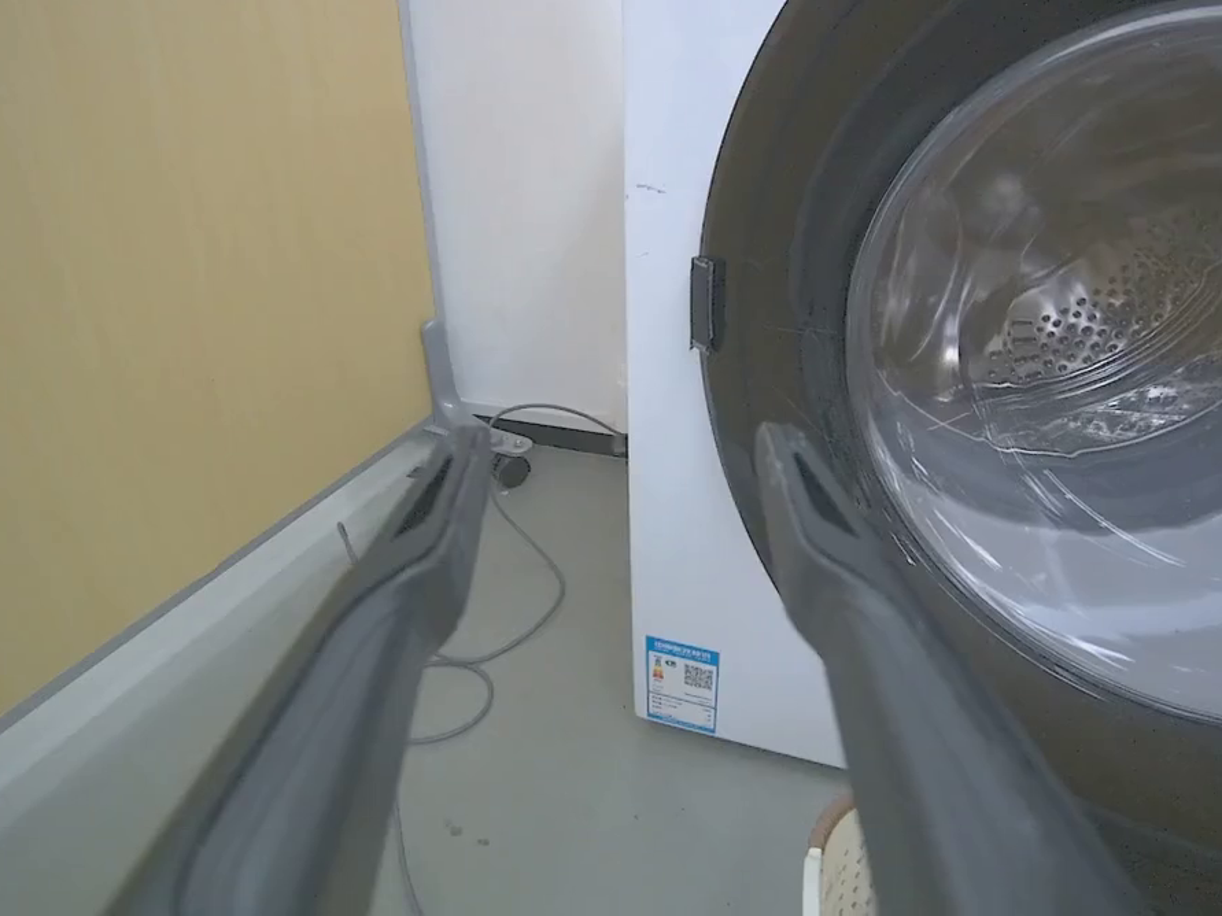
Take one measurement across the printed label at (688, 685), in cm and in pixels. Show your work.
True size ≈ 6.7 cm
Opposite edges: (647, 683), (716, 687)
Size in pixels = √((716 - 647)² + (687 - 683)²) = 69 px
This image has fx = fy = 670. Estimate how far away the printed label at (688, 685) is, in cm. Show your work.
Distance = focal length × true size / size in pixels = 670 × 6.7 / 69 = 65.1 cm
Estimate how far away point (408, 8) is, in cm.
98.7
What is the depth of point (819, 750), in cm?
61.6
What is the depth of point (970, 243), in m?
0.425
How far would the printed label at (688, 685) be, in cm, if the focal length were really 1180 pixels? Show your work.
Distance = focal length × true size / size in pixels = 1180 × 6.7 / 69 = 114.6 cm
